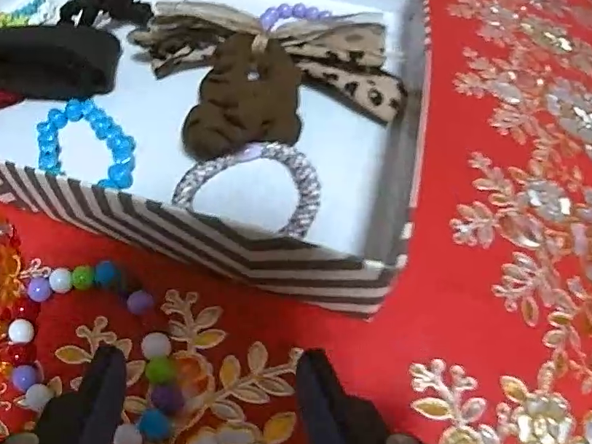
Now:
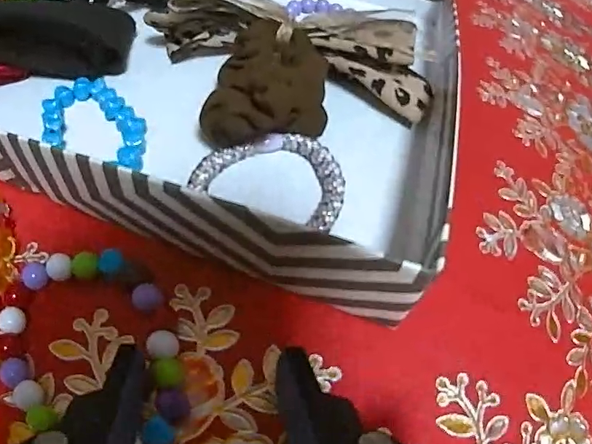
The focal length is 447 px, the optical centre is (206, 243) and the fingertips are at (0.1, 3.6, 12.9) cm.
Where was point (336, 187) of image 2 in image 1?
[311, 191]
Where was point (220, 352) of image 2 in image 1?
[209, 350]
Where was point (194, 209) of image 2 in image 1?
[175, 223]
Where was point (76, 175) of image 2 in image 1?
[69, 196]
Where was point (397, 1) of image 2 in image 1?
out of view
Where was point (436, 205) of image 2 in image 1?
[402, 204]
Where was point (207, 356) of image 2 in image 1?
[197, 354]
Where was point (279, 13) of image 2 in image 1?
[253, 25]
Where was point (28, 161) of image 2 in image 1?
[25, 185]
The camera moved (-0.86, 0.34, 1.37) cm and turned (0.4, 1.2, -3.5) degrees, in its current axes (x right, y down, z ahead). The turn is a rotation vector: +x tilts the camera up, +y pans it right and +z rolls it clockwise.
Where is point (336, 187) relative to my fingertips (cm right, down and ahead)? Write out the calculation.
In image 1: (311, 191)
Lens distortion: small
Without the rotation = (311, 191) rotated by (-0.4, -1.2, 3.5) degrees = (304, 201)
Shift in x = 304 - 336 = -32 px
Pixels from centre = 304 - 206 = 98 px
Depth = (focal length * move right - pixels from centre * move ahead) / shift = (447 * (-0.86) - 98 * 1.37) / (-32) = (-384.42 - 134.26) / (-32) = -518.68 / (-32) = 16.2 cm
Right of the camera ~ 4.9 cm
Down from the camera ~ -2.1 cm
Offset = (right, down, depth) - fingertips = (4.9, -2.1, 16.2) - (0.1, 3.6, 12.9) = (4.8, -5.7, 3.3) cm
Between the fingers? no
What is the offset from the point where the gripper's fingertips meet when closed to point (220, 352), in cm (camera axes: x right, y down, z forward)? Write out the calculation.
In image 1: (209, 350)
Lens distortion: small
Without the rotation = (209, 350) rotated by (-0.4, -1.2, 3.5) degrees = (193, 353)
Shift in x = 193 - 220 = -27 px
Pixels from centre = 193 - 206 = -13 px
Depth = (focal length * move right - pixels from centre * move ahead) / shift = (447 * (-0.86) - (-13) * 1.37) / (-27) = (-384.42 - (-17.81)) / (-27) = -366.61 / (-27) = 13.6 cm
Right of the camera = (x - centre x) * depth / focal length = (220 - 206) * 13.6 / 447 = 0.4 cm
Down from the camera = (y - centre y) * depth / focal length = (352 - 243) * 13.6 / 447 = 3.3 cm
Offset = (right, down, depth) - fingertips = (0.4, 3.3, 13.6) - (0.1, 3.6, 12.9) = (0.3, -0.3, 0.7) cm
Between the fingers? maybe
